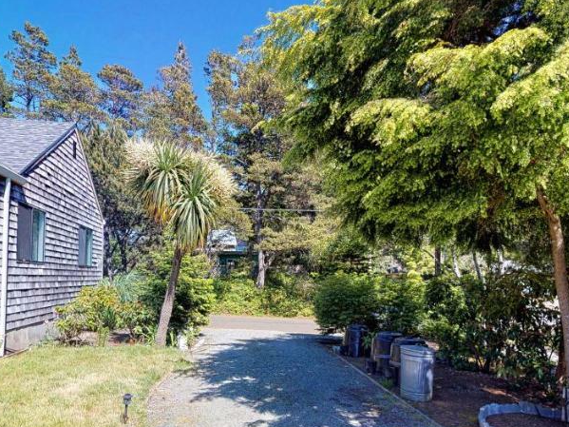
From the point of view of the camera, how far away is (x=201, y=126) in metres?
25.3

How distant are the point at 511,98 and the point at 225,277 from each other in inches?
835

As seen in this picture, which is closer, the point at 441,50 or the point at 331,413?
the point at 441,50

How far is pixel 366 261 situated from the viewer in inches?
790

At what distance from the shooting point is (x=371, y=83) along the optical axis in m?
4.64

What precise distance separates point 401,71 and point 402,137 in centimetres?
124

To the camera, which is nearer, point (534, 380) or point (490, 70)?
point (490, 70)

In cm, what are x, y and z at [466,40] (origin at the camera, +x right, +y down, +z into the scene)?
(203, -187, 486)

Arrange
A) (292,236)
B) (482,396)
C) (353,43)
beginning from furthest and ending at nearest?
(292,236)
(482,396)
(353,43)

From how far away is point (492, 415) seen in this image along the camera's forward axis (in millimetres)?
5231

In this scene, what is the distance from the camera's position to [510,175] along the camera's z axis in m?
4.01

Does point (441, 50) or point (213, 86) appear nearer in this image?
point (441, 50)

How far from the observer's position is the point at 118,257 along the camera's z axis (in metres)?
21.2

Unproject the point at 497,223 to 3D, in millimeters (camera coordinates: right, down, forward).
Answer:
(3350, 209, 6527)

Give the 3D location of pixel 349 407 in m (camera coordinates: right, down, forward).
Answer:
(0.93, 2.82, 5.70)

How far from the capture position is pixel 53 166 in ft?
35.3

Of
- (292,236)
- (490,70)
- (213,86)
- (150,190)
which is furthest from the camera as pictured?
(213,86)

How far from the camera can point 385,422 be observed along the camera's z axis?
16.8ft

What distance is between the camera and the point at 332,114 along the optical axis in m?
4.88

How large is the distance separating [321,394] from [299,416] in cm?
113

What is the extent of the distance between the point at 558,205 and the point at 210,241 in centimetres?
1851

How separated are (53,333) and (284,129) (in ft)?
26.8

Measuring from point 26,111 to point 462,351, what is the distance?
29.9 metres
